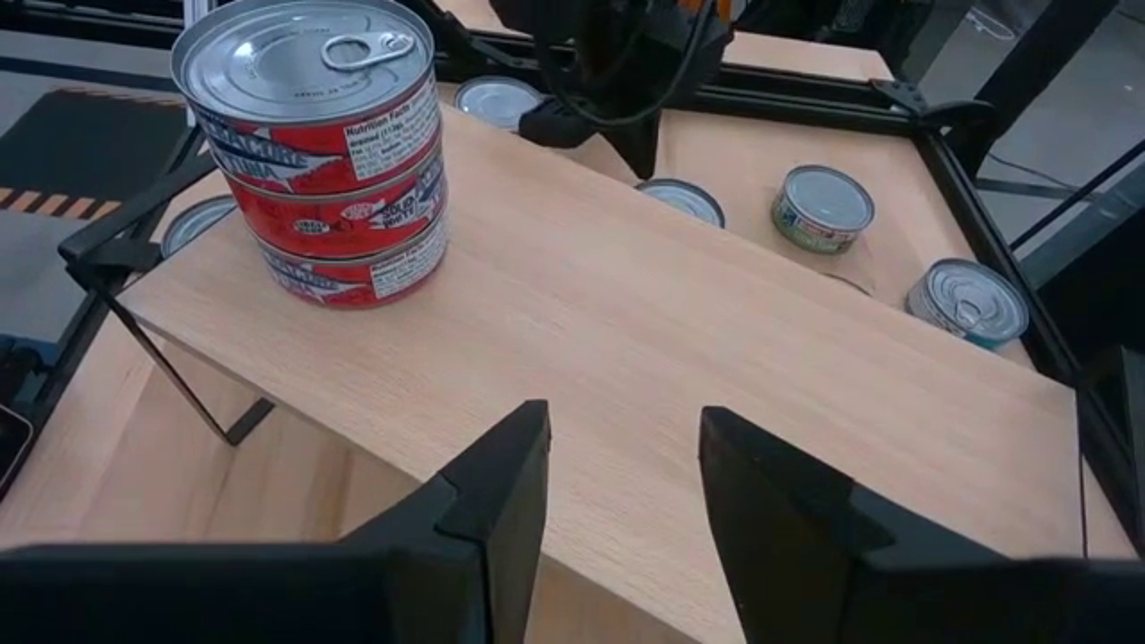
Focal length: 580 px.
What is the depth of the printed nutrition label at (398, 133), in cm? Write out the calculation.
Physical size: about 1.7 cm
Opposite edges: (386, 113), (411, 155)
Size in the image = sqrt((411 - 386)^2 + (155 - 113)^2) = 49 px
Distance from the camera = focal length * physical size / size in the image = 580 * 1.7 / 49 = 20.1 cm
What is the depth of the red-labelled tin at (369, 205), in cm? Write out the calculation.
Physical size: about 7.5 cm
Opposite edges: (248, 221), (447, 196)
Size in the image = sqrt((447 - 248)^2 + (221 - 196)^2) = 201 px
Distance from the camera = focal length * physical size / size in the image = 580 * 7.5 / 201 = 21.6 cm
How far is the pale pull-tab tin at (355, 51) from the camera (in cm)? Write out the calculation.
Physical size: about 3.1 cm
Opposite edges: (321, 54), (412, 47)
Size in the image = sqrt((412 - 321)^2 + (54 - 47)^2) = 91 px
Distance from the camera = focal length * physical size / size in the image = 580 * 3.1 / 91 = 19.8 cm
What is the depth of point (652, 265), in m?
0.288
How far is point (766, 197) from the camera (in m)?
0.562
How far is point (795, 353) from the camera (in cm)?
26.9
